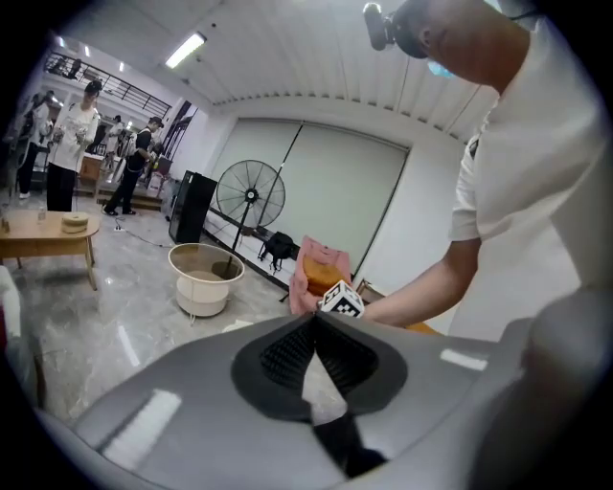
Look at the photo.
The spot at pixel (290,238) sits 7 feet from the camera.
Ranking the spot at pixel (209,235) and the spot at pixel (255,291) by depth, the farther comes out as the spot at pixel (209,235).
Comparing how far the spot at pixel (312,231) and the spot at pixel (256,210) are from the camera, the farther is the spot at pixel (312,231).
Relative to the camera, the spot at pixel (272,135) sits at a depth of 8 feet.
